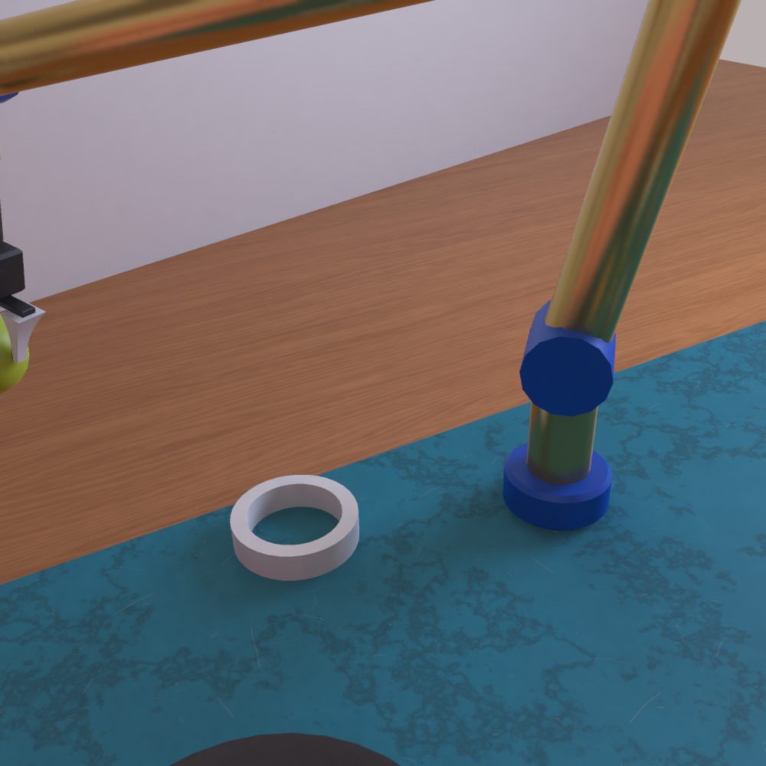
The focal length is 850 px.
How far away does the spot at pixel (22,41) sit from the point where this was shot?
0.6 meters
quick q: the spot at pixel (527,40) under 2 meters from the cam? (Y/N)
N
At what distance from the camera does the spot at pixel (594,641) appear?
0.6 meters
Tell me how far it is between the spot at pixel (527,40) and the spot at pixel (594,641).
3.6 meters
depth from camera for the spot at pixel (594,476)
0.7 meters
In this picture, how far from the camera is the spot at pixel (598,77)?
4.2 meters
